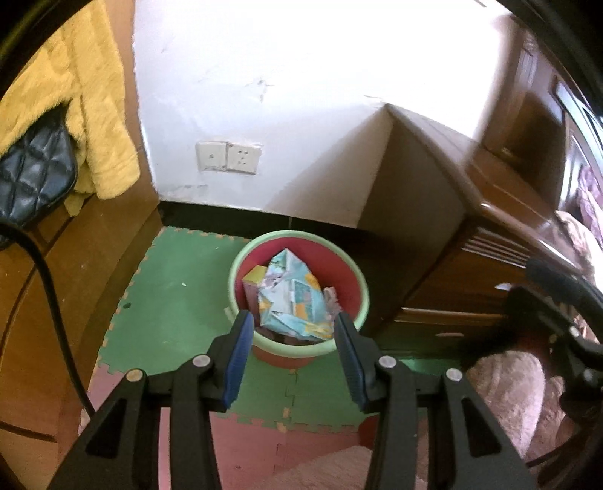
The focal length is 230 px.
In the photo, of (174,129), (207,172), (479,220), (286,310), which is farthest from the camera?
(207,172)

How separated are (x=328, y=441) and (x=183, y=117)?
0.90 metres

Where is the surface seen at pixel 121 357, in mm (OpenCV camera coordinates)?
(-472, 278, 454)

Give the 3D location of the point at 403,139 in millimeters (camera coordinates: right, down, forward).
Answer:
(216, -230, 376)

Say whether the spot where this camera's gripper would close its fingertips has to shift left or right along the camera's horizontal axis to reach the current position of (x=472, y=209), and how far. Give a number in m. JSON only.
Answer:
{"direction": "right", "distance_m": 0.178}

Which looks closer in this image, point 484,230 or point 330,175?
point 484,230

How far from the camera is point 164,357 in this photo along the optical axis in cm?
49.6

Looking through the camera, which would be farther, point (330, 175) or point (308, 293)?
point (330, 175)

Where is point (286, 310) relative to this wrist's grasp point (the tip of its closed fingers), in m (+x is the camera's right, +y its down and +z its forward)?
(-0.014, 0.069, 0.299)

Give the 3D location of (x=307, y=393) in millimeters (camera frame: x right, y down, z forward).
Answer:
(33, 334, 489)

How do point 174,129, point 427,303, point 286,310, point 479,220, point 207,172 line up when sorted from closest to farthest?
1. point 479,220
2. point 427,303
3. point 286,310
4. point 174,129
5. point 207,172

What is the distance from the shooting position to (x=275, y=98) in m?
0.43

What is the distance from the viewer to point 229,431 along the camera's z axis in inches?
16.10

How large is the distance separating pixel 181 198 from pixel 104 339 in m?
0.54

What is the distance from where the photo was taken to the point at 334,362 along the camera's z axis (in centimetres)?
53.9

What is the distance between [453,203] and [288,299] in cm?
33.6

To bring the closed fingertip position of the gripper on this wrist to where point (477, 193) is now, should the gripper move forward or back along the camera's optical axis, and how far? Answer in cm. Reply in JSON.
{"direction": "forward", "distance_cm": 4.1}

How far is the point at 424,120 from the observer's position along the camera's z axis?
353 mm

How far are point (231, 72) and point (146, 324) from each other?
2.252 feet

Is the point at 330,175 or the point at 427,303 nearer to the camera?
the point at 427,303

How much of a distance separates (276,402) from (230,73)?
2.541 ft

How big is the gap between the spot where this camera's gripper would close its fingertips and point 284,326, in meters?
0.27

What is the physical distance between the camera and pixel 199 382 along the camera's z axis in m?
0.07

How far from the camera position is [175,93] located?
0.42m

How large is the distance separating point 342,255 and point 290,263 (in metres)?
0.11

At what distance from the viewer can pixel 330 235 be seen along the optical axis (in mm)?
759

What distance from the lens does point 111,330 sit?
48.9cm
